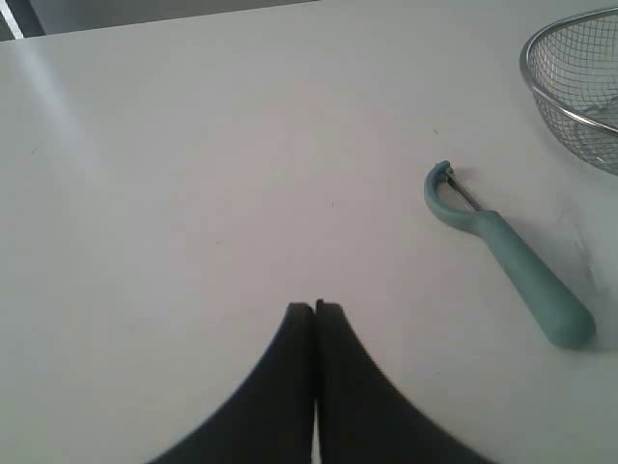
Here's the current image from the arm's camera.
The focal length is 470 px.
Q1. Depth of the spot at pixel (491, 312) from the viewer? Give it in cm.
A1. around 26.6 centimetres

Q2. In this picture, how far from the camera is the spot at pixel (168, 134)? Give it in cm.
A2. around 44.3 centimetres

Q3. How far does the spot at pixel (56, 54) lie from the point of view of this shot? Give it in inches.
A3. around 24.3 inches

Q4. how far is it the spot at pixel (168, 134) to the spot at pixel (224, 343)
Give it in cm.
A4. around 24.2 centimetres

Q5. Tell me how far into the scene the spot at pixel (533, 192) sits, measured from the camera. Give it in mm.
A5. around 337 millimetres

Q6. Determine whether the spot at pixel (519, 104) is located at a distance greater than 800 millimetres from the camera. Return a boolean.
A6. false

